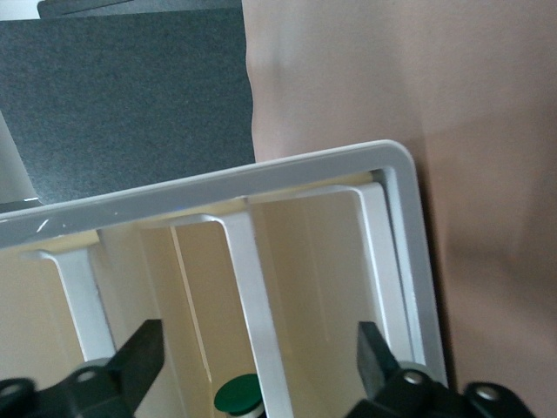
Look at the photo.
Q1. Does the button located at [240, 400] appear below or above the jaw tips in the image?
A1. Below.

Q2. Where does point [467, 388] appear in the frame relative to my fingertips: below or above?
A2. Below.

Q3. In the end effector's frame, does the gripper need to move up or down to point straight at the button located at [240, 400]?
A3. Down.

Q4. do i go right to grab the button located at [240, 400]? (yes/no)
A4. No

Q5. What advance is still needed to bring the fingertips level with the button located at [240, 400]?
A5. About 2.6 in.

